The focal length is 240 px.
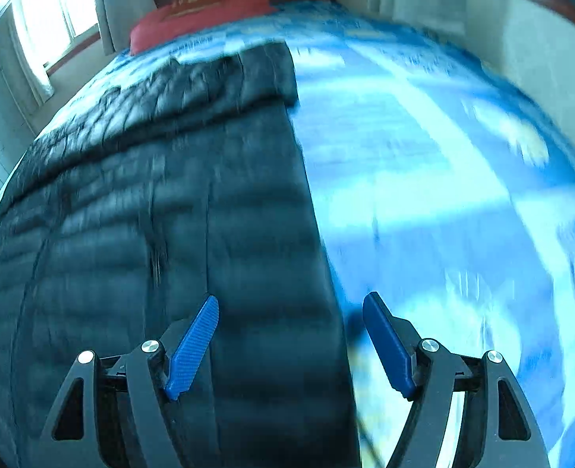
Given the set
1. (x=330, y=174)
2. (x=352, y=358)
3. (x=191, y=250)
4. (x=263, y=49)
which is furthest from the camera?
(x=263, y=49)

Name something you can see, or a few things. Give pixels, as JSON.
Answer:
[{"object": "thicker band", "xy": [212, 87]}, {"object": "pale wall", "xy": [528, 40]}]

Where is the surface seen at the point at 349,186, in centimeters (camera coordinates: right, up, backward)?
(4.3, 3.3, -16.5)

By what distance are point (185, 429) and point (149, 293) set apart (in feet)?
0.268

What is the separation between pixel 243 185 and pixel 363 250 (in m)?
0.088

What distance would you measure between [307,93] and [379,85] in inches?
3.81

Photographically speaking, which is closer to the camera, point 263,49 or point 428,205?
point 428,205

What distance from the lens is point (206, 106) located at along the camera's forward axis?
0.216m

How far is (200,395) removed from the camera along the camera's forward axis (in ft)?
0.318

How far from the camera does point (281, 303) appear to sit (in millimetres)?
118

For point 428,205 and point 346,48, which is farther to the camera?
point 346,48

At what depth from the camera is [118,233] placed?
152 millimetres

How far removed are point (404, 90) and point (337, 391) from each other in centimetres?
32.1

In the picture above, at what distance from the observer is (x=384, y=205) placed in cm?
15.4

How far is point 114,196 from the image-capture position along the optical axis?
0.569 ft

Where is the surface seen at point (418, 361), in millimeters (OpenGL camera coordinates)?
(43, -42, -64)

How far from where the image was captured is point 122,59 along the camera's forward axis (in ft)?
2.854

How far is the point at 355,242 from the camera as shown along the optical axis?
0.465 ft
